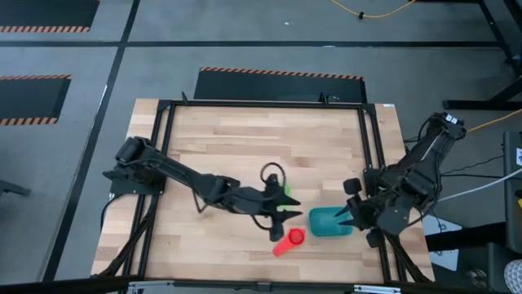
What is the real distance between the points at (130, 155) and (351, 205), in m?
0.614
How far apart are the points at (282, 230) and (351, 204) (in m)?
0.222
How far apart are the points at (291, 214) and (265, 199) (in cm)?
9.4
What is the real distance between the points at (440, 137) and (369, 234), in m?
0.311
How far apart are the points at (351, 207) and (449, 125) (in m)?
0.332
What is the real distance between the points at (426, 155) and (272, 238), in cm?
44.1
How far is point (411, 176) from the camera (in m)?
0.619
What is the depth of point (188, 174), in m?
0.654
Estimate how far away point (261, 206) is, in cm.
66.9
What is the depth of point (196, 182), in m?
0.652
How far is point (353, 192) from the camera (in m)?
0.721
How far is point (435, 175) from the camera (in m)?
0.622
